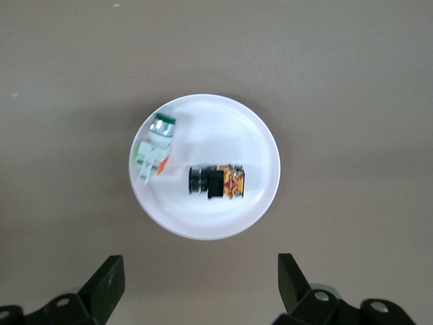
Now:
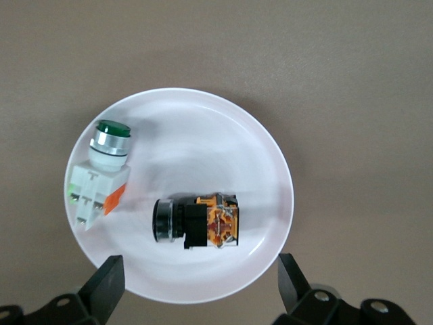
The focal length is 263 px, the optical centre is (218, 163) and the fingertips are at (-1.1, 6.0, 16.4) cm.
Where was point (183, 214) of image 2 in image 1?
[208, 176]
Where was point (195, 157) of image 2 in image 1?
[216, 139]
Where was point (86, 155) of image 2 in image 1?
[147, 135]
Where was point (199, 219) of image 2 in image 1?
[218, 180]
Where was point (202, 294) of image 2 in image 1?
[216, 233]
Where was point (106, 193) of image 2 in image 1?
[160, 160]
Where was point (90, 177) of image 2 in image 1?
[151, 149]
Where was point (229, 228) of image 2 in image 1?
[237, 186]
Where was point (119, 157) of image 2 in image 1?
[168, 137]
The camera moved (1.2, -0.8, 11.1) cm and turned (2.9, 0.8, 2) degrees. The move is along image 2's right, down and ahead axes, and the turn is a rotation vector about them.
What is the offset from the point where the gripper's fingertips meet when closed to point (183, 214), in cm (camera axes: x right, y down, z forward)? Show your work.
Same point in image 1: (208, 176)
Lens distortion: small
With the camera's turn undone = (208, 176) rotated by (-2.9, -0.8, -2) degrees = (205, 190)
Shift in y = 190 - 214 = -24 px
Pixels from centre = 190 - 163 = 27 px
Depth = (focal length * move down - pixels from centre * move ahead) / shift = (263 * (-0.8) - 27 * 11.1) / (-24) = (-210.4 - 299.7) / (-24) = -510.1 / (-24) = 21.3 cm
Right of the camera = (x - centre x) * depth / focal length = (183 - 218) * 21.3 / 263 = -2.8 cm
Down from the camera = (y - centre y) * depth / focal length = (214 - 163) * 21.3 / 263 = 4.1 cm
Offset = (right, down, depth) - fingertips = (-2.8, 4.1, 21.3) - (-1.1, 6.0, 16.4) = (-1.7, -1.9, 4.9) cm
Is that point where the fingertips would close? no
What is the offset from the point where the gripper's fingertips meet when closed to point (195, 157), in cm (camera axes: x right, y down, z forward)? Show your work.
Same point in image 1: (216, 139)
Lens distortion: small
With the camera's turn undone = (216, 139) rotated by (-2.9, -0.8, -2) degrees = (212, 153)
Shift in x = 212 - 195 = 17 px
Pixels from centre = 212 - 218 = -6 px
Depth = (focal length * move right - pixels from centre * move ahead) / shift = (263 * 1.2 - (-6) * 11.1) / 17 = (315.6 - (-66.6)) / 17 = 382.2 / 17 = 22.5 cm
Right of the camera = (x - centre x) * depth / focal length = (195 - 218) * 22.5 / 263 = -2.0 cm
Down from the camera = (y - centre y) * depth / focal length = (157 - 163) * 22.5 / 263 = -0.5 cm
Offset = (right, down, depth) - fingertips = (-2.0, -0.5, 22.5) - (-1.1, 6.0, 16.4) = (-0.9, -6.5, 6.1) cm
Is that point where the fingertips would close? no
